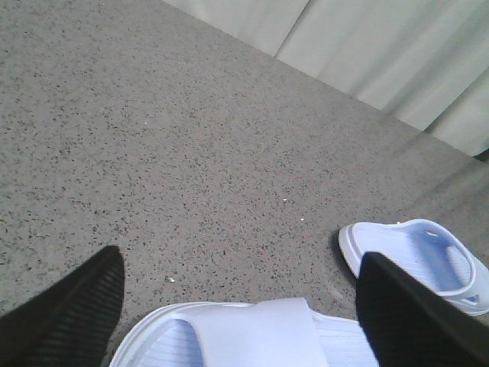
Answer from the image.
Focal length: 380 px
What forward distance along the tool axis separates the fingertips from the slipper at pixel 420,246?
29.8 centimeters.

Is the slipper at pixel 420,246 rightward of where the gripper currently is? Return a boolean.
True

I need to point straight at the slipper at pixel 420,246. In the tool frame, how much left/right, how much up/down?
21.8 centimeters to the right; 17.8 centimeters down.

